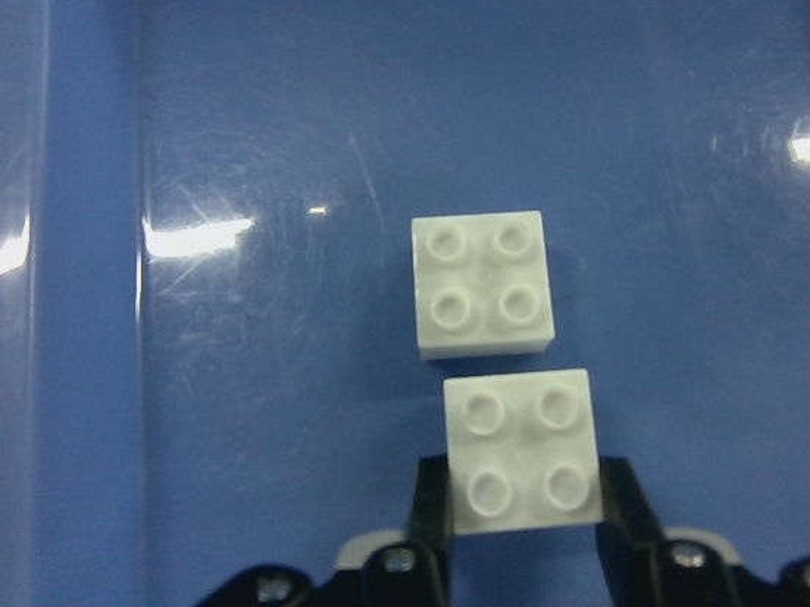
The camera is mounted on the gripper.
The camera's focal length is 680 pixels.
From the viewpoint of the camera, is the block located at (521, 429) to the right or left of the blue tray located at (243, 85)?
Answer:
right
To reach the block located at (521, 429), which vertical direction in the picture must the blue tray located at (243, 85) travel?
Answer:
down
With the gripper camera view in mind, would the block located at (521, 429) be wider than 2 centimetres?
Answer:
Yes
